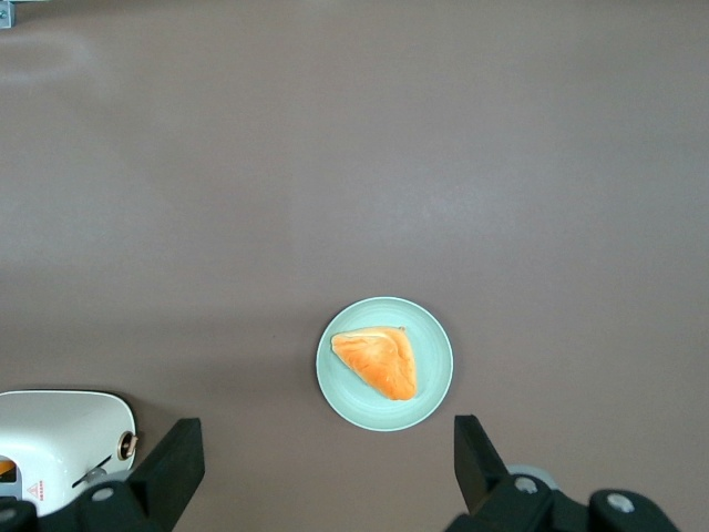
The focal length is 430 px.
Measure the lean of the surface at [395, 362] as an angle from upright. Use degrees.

61°.

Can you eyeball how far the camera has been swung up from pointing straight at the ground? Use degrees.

2°.

